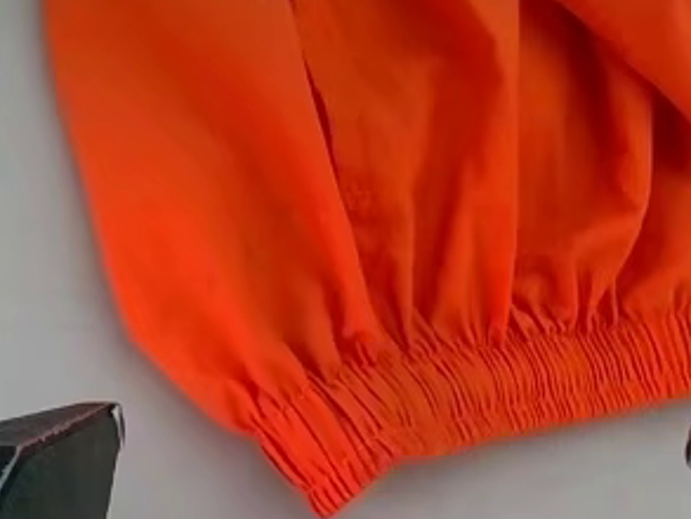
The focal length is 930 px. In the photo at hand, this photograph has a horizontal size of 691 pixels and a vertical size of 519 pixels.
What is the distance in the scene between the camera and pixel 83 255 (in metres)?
0.21

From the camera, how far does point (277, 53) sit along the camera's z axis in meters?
0.22

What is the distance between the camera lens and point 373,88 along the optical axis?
22.5 centimetres

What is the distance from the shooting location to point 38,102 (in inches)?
8.79

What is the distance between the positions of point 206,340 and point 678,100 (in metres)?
0.13

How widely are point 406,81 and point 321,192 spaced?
1.49 inches

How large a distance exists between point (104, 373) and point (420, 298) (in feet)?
0.24

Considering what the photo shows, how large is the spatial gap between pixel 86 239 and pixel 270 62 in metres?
0.06

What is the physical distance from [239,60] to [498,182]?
65mm

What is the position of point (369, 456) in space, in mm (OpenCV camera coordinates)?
(5, 42, 197)

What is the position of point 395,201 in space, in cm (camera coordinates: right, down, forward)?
(1.1, -1.3, 21.6)

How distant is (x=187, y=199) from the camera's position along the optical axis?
0.681 ft

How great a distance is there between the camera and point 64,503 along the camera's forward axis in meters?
0.08

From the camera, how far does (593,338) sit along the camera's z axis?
0.23 meters

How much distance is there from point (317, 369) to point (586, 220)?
0.255 ft

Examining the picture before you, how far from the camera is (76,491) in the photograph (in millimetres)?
85

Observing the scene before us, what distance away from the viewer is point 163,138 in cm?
21.2

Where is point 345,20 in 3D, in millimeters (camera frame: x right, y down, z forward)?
(0, -56, 230)
